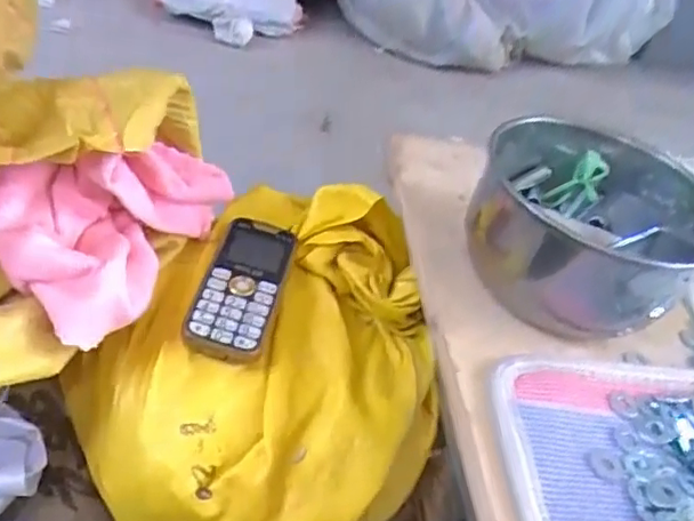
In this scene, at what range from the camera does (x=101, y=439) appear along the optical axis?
438 millimetres

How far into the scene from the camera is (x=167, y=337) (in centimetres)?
45.9

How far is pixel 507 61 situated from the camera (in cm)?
247.7

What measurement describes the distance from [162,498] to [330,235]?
242 millimetres

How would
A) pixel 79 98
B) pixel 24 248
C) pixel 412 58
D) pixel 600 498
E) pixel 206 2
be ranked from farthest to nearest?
pixel 412 58
pixel 206 2
pixel 79 98
pixel 24 248
pixel 600 498

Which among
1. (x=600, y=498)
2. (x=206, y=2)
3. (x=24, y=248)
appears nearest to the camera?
(x=600, y=498)

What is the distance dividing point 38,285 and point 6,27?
35.2 cm

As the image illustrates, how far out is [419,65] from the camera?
2323 mm

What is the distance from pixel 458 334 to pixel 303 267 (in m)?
0.141

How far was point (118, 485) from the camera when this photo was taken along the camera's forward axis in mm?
432

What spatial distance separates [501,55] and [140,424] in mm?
2331

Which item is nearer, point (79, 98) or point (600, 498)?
point (600, 498)

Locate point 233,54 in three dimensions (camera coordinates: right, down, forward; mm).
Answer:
(-327, -592, 1909)

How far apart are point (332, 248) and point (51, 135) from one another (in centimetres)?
23.2

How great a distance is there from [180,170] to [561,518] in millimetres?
355

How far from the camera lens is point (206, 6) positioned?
195.0 centimetres

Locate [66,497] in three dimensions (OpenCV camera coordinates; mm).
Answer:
(-210, 178, 491)

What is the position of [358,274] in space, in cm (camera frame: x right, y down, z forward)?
(1.0, 1.2, 55.4)

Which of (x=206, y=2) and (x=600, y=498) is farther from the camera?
(x=206, y=2)

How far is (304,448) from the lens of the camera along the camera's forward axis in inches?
17.72

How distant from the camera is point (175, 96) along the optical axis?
19.42 inches

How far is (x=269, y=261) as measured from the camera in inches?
20.57

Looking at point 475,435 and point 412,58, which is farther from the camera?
point 412,58
